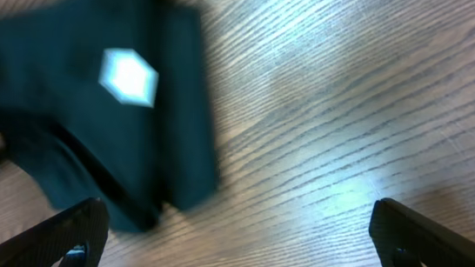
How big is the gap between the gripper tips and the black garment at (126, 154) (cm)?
21.5
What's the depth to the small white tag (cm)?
25.7
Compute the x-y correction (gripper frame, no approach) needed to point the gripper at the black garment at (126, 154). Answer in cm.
left 11.3, then down 8.5
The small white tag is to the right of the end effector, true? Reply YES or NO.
NO
